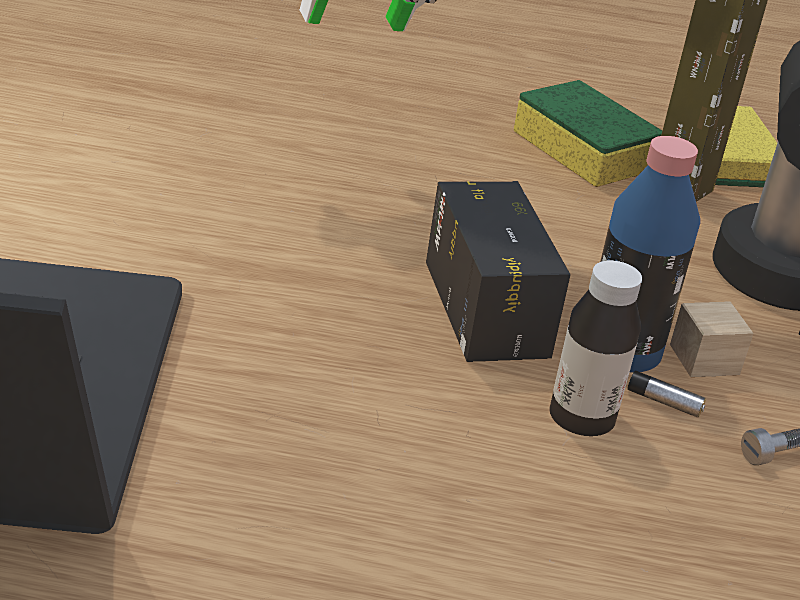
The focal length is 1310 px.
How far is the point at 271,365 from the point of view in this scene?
2.830 ft

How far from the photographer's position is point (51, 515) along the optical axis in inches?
27.73

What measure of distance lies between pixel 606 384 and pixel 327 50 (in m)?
0.59

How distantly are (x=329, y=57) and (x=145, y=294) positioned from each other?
0.46 meters

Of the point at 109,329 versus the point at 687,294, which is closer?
the point at 109,329

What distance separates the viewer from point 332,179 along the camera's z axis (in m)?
1.08

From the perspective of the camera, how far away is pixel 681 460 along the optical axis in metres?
0.83

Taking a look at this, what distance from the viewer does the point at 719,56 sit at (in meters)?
1.03

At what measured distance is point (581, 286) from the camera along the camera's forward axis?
0.98 m

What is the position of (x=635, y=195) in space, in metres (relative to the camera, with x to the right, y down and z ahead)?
(0.152, -0.067, 0.846)

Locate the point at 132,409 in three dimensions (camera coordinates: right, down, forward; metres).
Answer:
(-0.161, 0.066, 0.792)

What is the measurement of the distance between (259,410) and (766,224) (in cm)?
42.2

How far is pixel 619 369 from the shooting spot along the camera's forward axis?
813 millimetres

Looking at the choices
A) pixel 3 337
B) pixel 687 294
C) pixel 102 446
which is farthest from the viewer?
pixel 687 294

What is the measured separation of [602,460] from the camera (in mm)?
822

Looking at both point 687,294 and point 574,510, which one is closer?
point 574,510

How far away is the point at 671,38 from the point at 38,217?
745 millimetres
